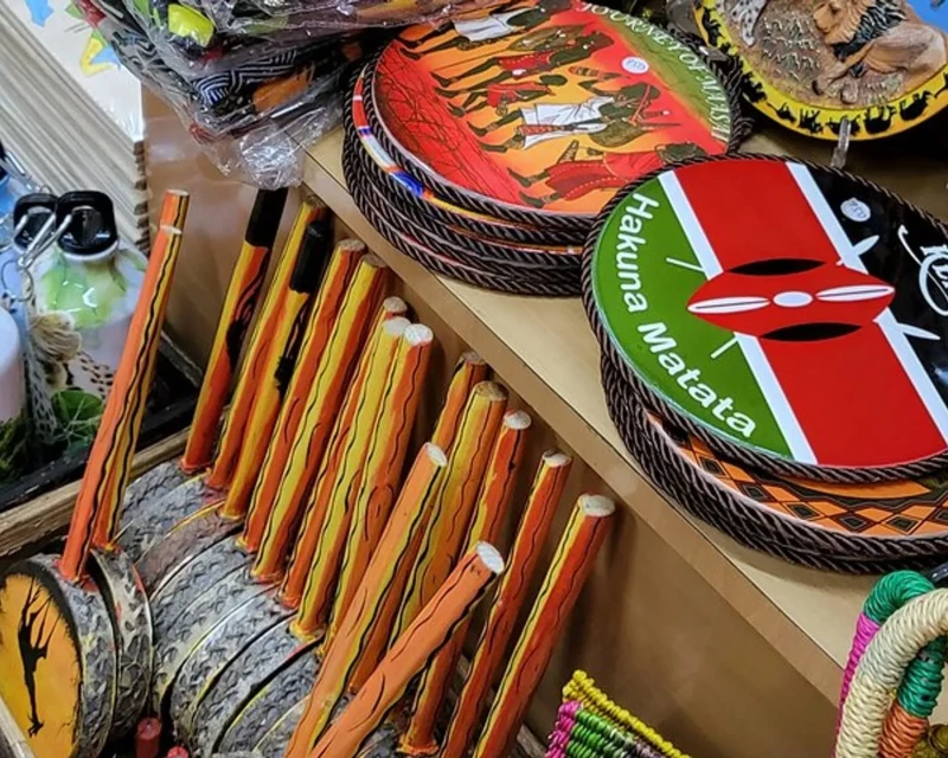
- camera-to-wooden drumstick at pixel column 321, row 411 distance: 36.4 in.
- far object pixel column 610, row 290 vs pixel column 84, row 412: Pixel column 84, row 412.
- the orange striped stick at pixel column 120, row 408 depth value: 36.2 in.
